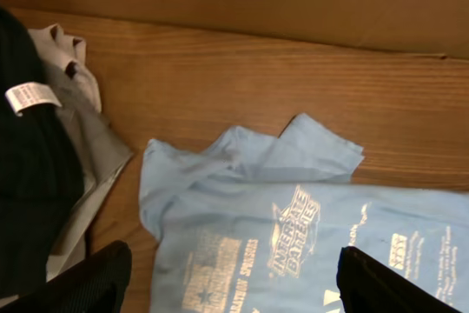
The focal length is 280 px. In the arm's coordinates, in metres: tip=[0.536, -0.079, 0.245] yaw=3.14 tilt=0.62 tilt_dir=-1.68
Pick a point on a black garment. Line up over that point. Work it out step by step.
Black garment: pixel (20, 175)
Where the gripper would land: (219, 216)
Offset right in the image ≈ -0.159 m
Offset up in the image ≈ 0.037 m
Image right, in the arm's axes = (cos(yaw), sin(yaw)) = (cos(3.14), sin(3.14)) = (-1.000, 0.002)
Image up, in the arm's axes = (-sin(yaw), cos(yaw)) = (-0.002, -1.000)
Move = offset right × image right + offset up × image up = -0.159 × (-1.000, 0.002) + 0.037 × (-0.002, -1.000) = (0.159, -0.037) m
Goal = tip + move = (0.536, -0.079) + (0.159, -0.037) = (0.695, -0.116) m
Distance to move = √(0.159² + (-0.037)²) = 0.163 m
Lined up before the move (within 0.02 m)? 0.163 ≥ 0.02, so no
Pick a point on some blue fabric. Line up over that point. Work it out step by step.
Blue fabric: pixel (254, 211)
Where the gripper would land: (219, 216)
Offset right in the image ≈ 0.042 m
Offset up in the image ≈ 0.006 m
Image right, in the arm's axes = (cos(yaw), sin(yaw)) = (cos(3.14), sin(3.14)) = (-1.000, 0.002)
Image up, in the arm's axes = (-sin(yaw), cos(yaw)) = (-0.002, -1.000)
Move = offset right × image right + offset up × image up = 0.042 × (-1.000, 0.002) + 0.006 × (-0.002, -1.000) = (-0.042, -0.006) m
Goal = tip + move = (0.536, -0.079) + (-0.042, -0.006) = (0.494, -0.085) m
Distance to move = √((-0.042)² + (-0.006)²) = 0.042 m
Lined up before the move (within 0.02 m)? 0.042 ≥ 0.02, so no
